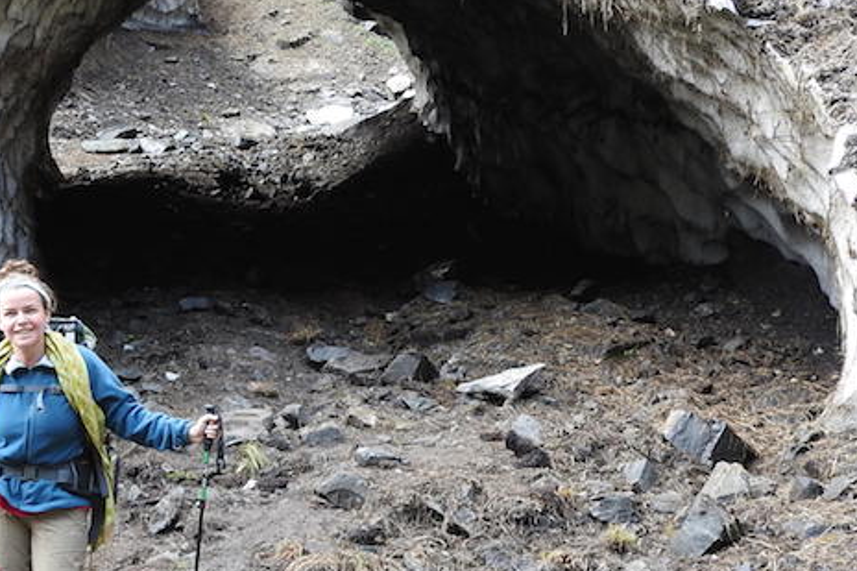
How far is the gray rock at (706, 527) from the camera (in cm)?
609.0
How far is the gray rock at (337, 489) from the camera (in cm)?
707.2
